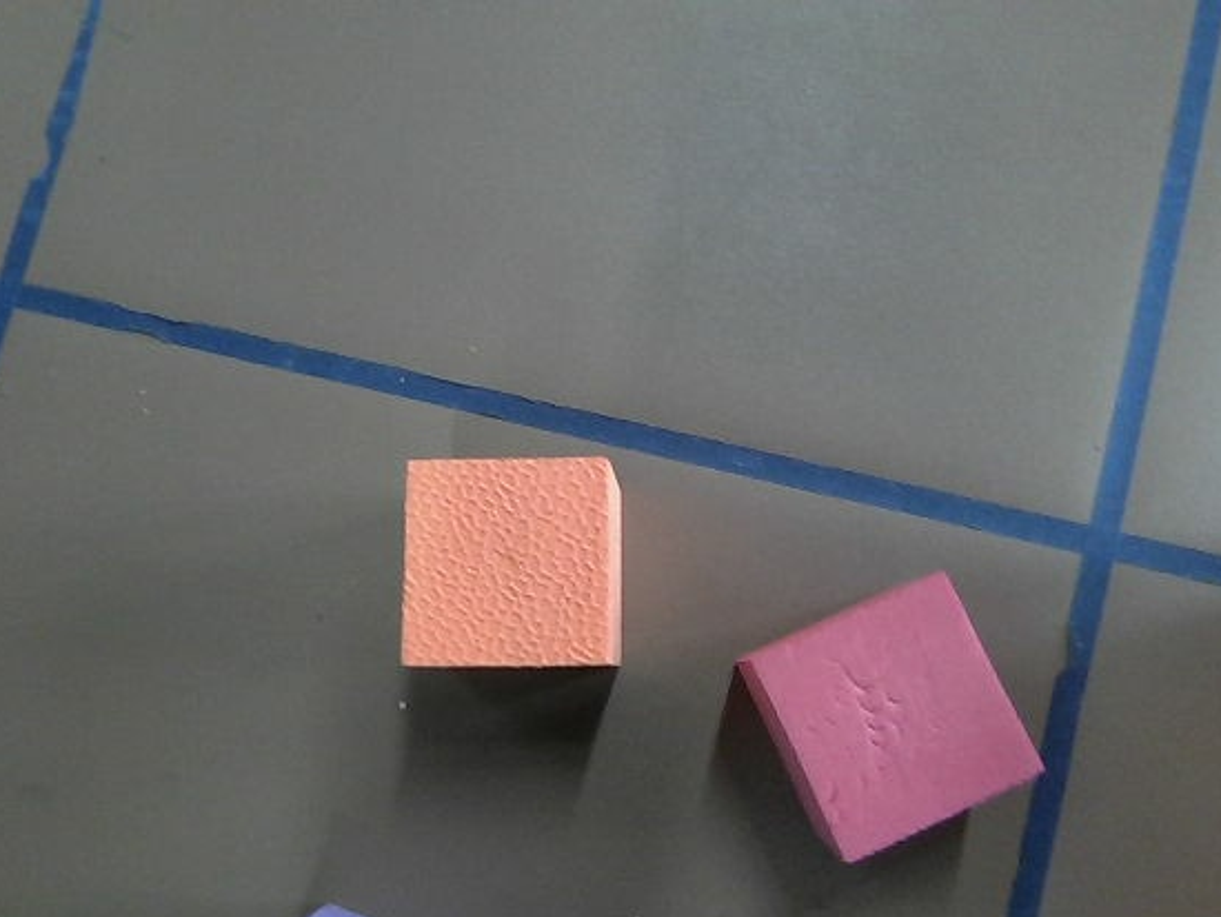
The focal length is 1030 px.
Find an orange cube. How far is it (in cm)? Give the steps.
Position in the image: (509, 538)
Edge pixels: (511, 458), (511, 667)
Size in pixels = 667 - 458 = 209 px
Actual size ~ 6.0 cm
Depth = focal length * actual size / size in pixels = 1030 * 6.0 / 209 = 29.6 cm
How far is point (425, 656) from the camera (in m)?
0.291
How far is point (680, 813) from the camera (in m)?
0.340
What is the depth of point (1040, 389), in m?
0.348
